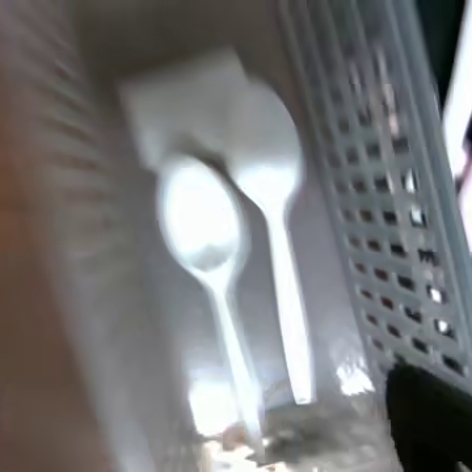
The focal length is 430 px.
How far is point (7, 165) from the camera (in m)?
0.222
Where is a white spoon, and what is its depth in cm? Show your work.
Pixel: (264, 151)
Edge pixels: (253, 80), (299, 403)
Size in pixels = sqrt((299 - 253)^2 + (403 - 80)^2) = 326 px
Physical size: about 17.4 cm
Distance = focal length * physical size / size in pixels = 430 * 17.4 / 326 = 23.0 cm
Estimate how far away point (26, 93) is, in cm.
21.9
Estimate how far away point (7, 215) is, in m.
0.224
